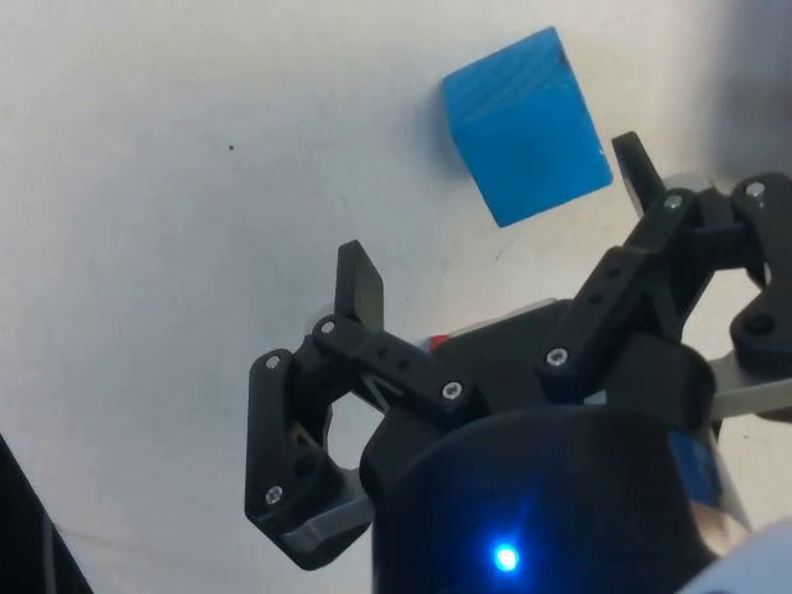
The blue cube measures five centimetres across.
The true length of the blue cube, not its pixel size, is seven centimetres.
